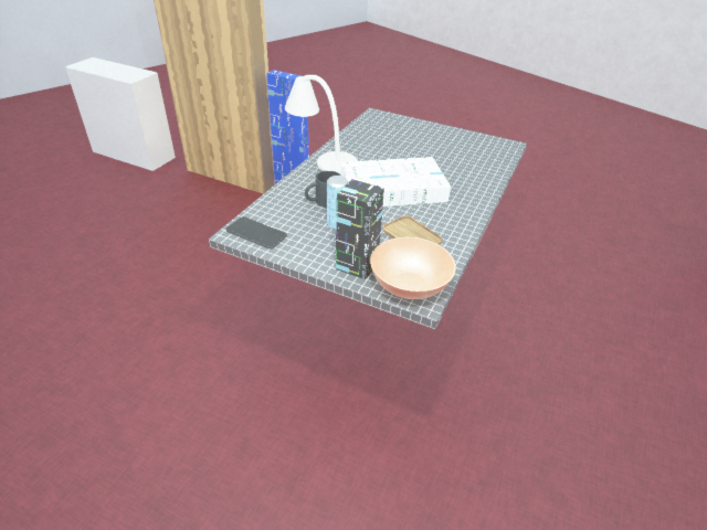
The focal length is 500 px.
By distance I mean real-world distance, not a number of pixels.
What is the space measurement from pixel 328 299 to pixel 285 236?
835 millimetres

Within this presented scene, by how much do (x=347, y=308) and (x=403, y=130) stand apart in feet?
2.40

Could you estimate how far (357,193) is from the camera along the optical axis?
1.06 metres

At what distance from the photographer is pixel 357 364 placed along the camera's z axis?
1.82 metres

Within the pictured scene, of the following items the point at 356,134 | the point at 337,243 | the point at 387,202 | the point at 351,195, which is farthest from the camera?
the point at 356,134

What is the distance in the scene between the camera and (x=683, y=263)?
92.25 inches

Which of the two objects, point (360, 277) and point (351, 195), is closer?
point (351, 195)

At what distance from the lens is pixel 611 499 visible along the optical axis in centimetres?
146.8

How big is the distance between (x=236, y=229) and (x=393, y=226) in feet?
1.33

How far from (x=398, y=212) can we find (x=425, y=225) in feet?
0.30

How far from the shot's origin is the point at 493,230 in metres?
2.50

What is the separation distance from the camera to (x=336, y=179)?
49.04 inches

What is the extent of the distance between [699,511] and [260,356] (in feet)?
4.74

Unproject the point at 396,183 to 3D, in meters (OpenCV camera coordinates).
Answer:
(0.119, -0.226, 1.402)

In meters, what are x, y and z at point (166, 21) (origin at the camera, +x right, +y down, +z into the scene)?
(-0.864, -1.124, 2.320)

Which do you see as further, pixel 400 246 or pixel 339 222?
pixel 400 246

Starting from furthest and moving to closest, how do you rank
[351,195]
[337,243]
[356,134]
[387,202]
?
[356,134] → [387,202] → [337,243] → [351,195]

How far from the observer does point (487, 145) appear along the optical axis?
5.643 ft

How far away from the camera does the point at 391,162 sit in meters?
1.49

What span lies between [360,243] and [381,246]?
0.08 m

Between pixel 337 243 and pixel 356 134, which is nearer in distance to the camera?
pixel 337 243

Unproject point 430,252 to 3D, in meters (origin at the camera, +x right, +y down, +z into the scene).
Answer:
(0.180, -0.030, 1.180)

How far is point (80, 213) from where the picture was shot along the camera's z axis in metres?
2.49
